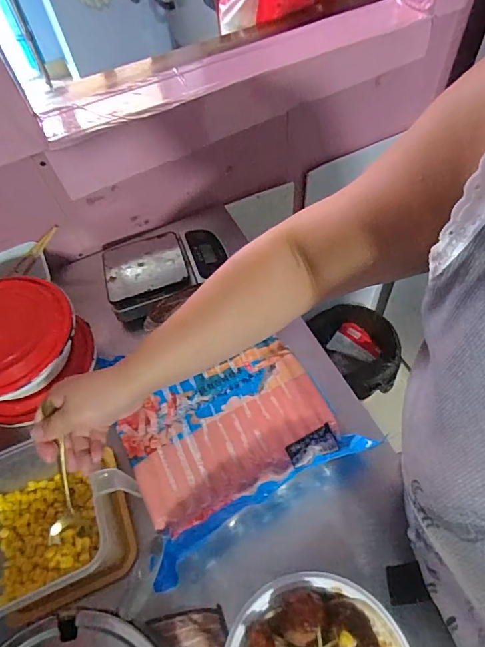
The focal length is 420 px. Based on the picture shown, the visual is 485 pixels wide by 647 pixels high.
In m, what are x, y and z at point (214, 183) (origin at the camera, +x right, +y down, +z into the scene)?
(-0.051, -0.251, 0.751)

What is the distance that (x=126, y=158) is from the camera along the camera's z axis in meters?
0.64

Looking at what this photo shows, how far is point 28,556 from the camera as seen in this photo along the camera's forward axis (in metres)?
0.46

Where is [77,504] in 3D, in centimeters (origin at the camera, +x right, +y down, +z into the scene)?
(-19.0, 20.8, 48.2)

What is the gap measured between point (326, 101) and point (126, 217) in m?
0.40

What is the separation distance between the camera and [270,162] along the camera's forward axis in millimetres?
776

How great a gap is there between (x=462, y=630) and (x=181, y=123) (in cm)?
67.1

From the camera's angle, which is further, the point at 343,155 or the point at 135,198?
the point at 343,155

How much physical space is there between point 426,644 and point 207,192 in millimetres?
711

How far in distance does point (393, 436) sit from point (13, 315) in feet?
3.91

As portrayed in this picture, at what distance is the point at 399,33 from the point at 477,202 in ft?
2.18

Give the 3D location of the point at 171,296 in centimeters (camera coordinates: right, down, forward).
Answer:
(-10.5, -4.0, 61.7)

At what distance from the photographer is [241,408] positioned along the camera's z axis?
1.695ft

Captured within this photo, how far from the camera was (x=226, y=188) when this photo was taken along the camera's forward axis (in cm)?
77.5

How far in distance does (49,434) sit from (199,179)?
1.643 ft

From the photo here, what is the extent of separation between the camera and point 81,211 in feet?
2.20

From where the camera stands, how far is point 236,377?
544 mm

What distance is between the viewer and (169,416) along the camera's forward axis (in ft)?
1.71

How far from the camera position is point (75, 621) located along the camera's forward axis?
1.166 ft

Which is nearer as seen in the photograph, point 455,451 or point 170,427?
point 455,451

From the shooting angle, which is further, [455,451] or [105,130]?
[105,130]

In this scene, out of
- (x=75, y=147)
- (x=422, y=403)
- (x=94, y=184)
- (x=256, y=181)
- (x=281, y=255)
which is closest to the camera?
(x=422, y=403)

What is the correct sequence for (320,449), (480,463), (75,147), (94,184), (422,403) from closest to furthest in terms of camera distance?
(480,463) → (422,403) → (320,449) → (75,147) → (94,184)
